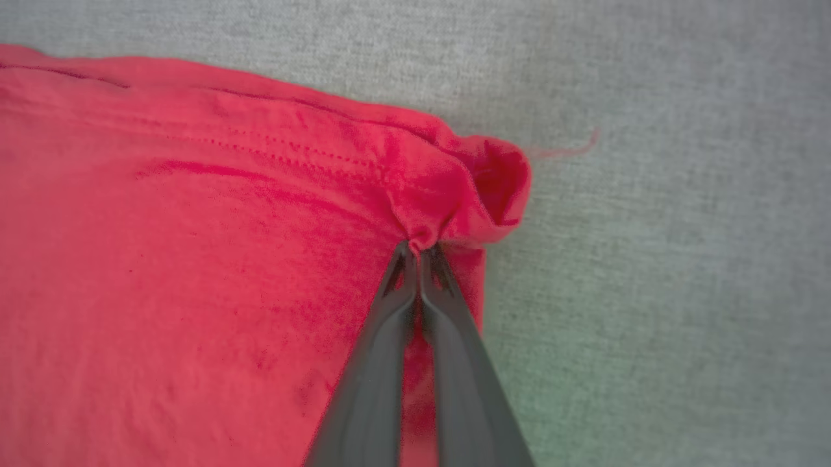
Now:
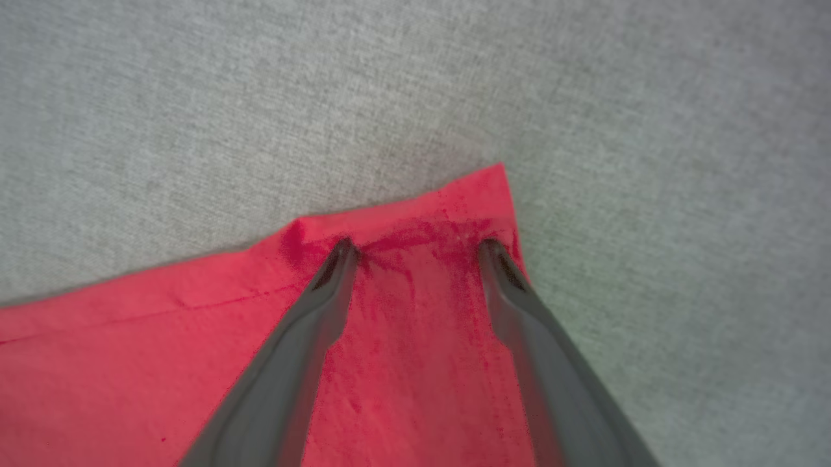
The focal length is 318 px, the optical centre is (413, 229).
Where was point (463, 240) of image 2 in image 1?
moved
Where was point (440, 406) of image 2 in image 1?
out of view
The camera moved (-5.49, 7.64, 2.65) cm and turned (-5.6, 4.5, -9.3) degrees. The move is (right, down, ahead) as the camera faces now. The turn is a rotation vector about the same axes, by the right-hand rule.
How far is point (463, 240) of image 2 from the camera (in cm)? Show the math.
Match in image 1: it moved, so can't triangulate
Estimated depth ≈ 9.5 cm
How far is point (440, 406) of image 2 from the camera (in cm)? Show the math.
Match in image 1: out of view, so can't triangulate
Estimated depth ≈ 11.1 cm
